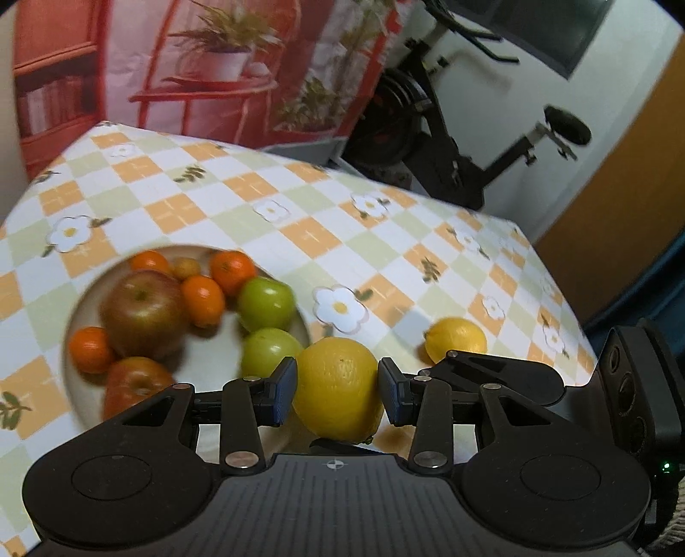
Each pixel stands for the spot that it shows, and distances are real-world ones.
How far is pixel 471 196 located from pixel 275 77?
0.880 metres

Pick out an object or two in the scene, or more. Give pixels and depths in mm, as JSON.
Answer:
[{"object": "tablecloth", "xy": [299, 223], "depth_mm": 374}]

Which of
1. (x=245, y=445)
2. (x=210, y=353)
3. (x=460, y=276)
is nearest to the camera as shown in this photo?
(x=245, y=445)

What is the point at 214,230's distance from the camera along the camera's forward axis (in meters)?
0.320

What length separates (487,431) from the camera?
0.073m

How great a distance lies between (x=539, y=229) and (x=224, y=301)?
1.530m

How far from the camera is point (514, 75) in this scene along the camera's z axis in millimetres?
1030

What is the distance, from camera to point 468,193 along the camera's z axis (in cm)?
120.2

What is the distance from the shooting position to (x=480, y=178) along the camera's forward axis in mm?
1131

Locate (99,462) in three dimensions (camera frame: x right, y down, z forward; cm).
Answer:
(-5.2, 3.8, 4.9)

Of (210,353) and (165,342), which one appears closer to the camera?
(165,342)

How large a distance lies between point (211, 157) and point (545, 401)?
1.537 ft

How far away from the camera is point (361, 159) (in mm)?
1441

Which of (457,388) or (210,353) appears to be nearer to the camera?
(457,388)

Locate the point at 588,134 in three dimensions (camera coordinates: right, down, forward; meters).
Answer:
(0.863, -0.533, 0.740)

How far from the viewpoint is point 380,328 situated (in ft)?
1.042

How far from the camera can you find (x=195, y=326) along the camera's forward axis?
0.241 meters

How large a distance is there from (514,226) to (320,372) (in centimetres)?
68.5
